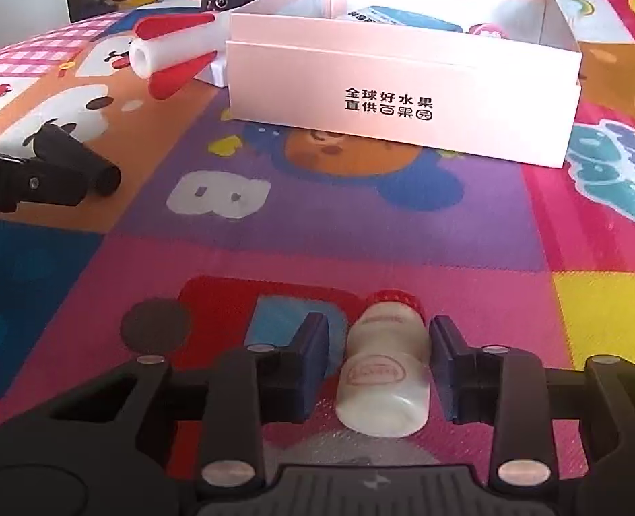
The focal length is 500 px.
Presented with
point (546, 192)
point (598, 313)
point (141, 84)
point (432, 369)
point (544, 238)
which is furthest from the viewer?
point (141, 84)

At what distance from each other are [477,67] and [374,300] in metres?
0.135

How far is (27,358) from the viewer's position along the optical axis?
17.3 cm

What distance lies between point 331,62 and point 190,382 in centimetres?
21.6

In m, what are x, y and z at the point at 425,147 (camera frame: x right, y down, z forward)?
(0.061, -0.062, 0.276)

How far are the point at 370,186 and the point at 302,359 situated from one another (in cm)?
16.3

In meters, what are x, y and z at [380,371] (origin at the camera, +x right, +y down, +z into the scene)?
(0.014, 0.027, 0.115)

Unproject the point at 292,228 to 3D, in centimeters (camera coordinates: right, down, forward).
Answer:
(-1.1, -1.3, 22.7)

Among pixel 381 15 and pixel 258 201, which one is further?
pixel 381 15

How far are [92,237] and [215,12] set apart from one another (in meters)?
0.198

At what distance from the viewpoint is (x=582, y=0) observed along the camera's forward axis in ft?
1.728

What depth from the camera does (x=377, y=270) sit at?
20.5cm

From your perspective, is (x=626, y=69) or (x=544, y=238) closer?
(x=544, y=238)

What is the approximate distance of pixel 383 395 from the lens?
11.2 centimetres

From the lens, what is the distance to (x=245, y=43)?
0.268 m

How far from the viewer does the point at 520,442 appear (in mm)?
63

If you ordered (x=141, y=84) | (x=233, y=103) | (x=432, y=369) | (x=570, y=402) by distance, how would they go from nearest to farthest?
(x=570, y=402)
(x=432, y=369)
(x=233, y=103)
(x=141, y=84)

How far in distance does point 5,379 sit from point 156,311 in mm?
70

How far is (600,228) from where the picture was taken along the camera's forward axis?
0.708ft

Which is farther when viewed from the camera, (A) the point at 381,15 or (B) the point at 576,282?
(A) the point at 381,15

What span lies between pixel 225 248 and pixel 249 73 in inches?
4.72

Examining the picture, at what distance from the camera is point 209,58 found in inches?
13.35

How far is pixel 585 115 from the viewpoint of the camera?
1.029ft
